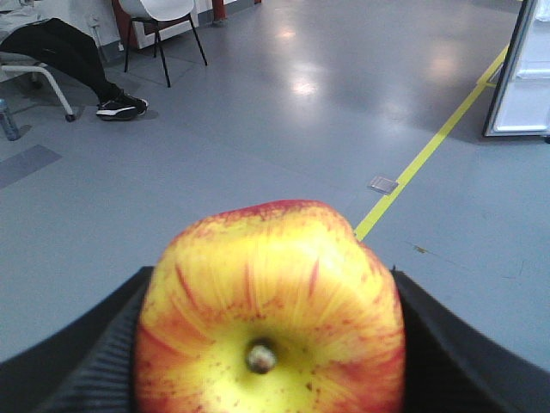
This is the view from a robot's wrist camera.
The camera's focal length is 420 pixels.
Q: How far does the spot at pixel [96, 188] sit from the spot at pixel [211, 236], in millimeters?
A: I'd say 2211 mm.
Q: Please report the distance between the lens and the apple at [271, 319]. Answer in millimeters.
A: The depth is 90 mm.
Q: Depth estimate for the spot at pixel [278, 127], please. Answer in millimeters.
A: Close to 2566 mm.
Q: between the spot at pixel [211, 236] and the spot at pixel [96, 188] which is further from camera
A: The spot at pixel [96, 188] is farther.
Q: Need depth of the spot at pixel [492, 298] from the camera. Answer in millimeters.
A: Around 1525 mm.
